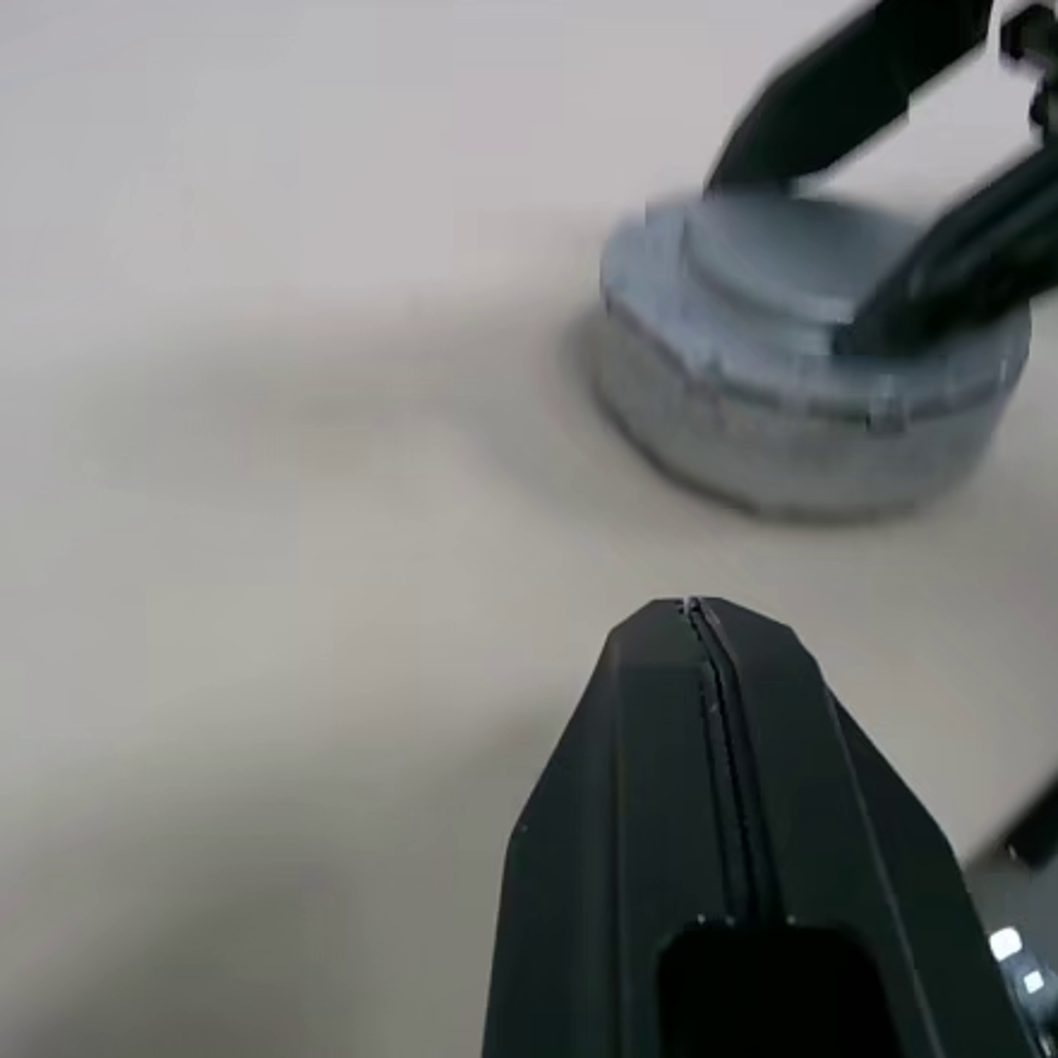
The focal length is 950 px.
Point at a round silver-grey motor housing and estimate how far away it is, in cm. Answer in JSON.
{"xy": [728, 289], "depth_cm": 17.5}
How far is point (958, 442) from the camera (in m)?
0.18
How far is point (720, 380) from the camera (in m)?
0.17
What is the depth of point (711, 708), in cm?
7.0
